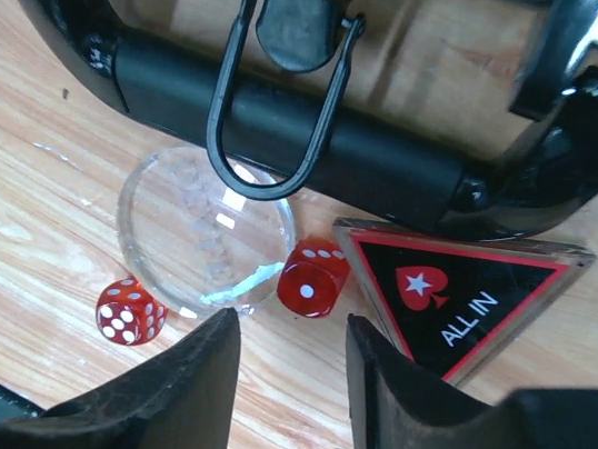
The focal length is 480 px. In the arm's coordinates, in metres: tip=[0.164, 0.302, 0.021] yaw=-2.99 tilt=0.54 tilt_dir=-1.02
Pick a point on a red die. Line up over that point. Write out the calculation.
Red die: at (316, 271)
Going straight down, the gripper lands at: (299, 306)
Gap right in the image ≈ 0.009 m
Gap up in the image ≈ 0.019 m
Image right, in the arm's axes = (cos(yaw), sin(yaw)) = (cos(-2.99), sin(-2.99)) = (-0.989, -0.151)
Image up, in the arm's axes = (-sin(yaw), cos(yaw)) = (0.151, -0.989)
Move = gap right · image right + gap up · image up = 0.009 · (-0.989, -0.151) + 0.019 · (0.151, -0.989) = (-0.006, -0.020) m
New position = tip + move = (0.164, 0.302) + (-0.006, -0.020) = (0.158, 0.282) m
Length of the move = √((-0.006)² + (-0.020)²) = 0.021 m
Lined up already (within 0.02 m)? 0.021 ≥ 0.02, so no
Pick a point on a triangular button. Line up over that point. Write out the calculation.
Triangular button: at (457, 293)
Going straight down, the gripper lands at: (299, 306)
Gap right in the image ≈ 0.049 m
Gap up in the image ≈ 0.014 m
Image right, in the arm's axes = (cos(yaw), sin(yaw)) = (cos(-2.99), sin(-2.99)) = (-0.989, -0.151)
Image up, in the arm's axes = (-sin(yaw), cos(yaw)) = (0.151, -0.989)
Move = gap right · image right + gap up · image up = 0.049 · (-0.989, -0.151) + 0.014 · (0.151, -0.989) = (-0.046, -0.021) m
New position = tip + move = (0.164, 0.302) + (-0.046, -0.021) = (0.118, 0.281) m
Length of the move = √((-0.046)² + (-0.021)²) = 0.051 m
Lined up already (within 0.02 m)? 0.051 ≥ 0.02, so no
